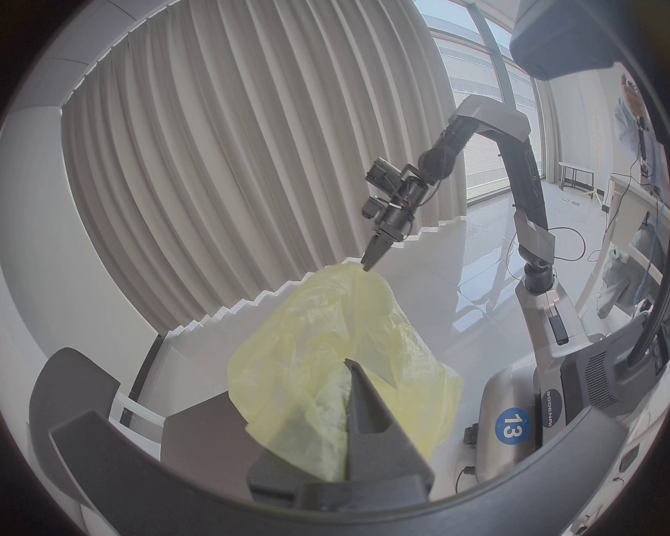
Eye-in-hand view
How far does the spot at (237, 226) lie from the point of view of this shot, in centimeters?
118.1 cm

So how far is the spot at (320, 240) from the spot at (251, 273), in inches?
25.5 in

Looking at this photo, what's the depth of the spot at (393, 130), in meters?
1.128 m

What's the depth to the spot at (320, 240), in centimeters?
142.9 cm

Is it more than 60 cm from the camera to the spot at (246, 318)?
yep

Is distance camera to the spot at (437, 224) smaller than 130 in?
yep

